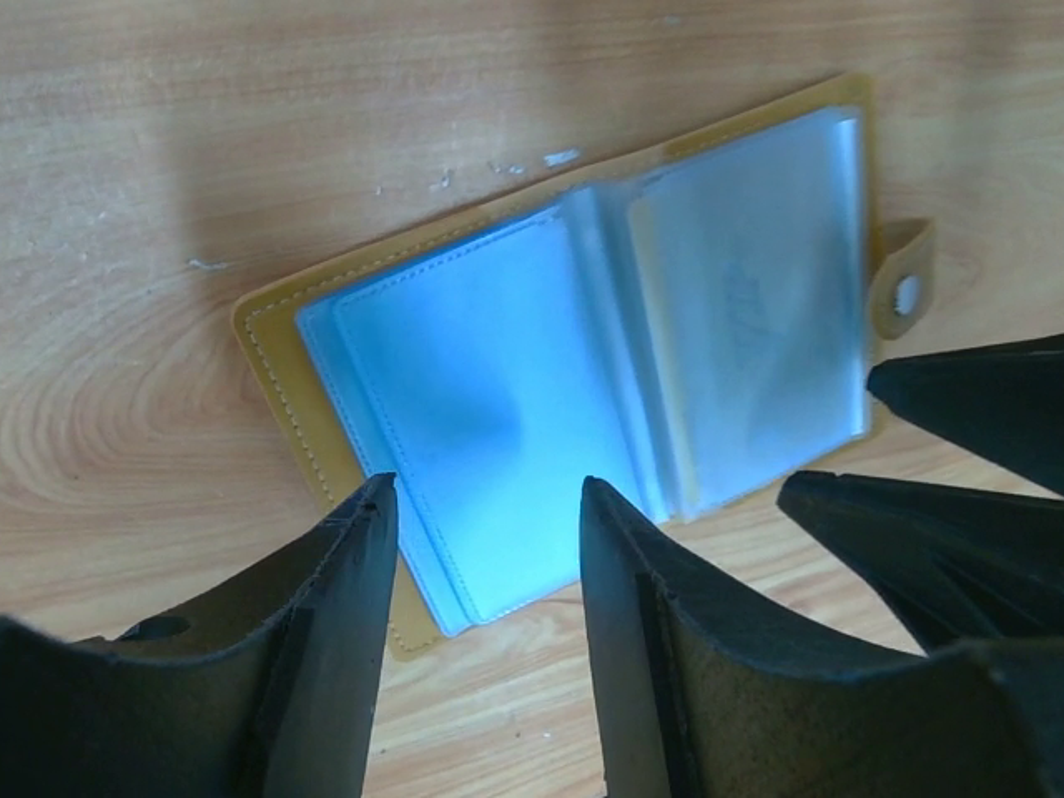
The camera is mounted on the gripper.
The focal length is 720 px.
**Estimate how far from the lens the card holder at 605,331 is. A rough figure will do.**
168 mm

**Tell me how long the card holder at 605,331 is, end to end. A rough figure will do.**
157 mm

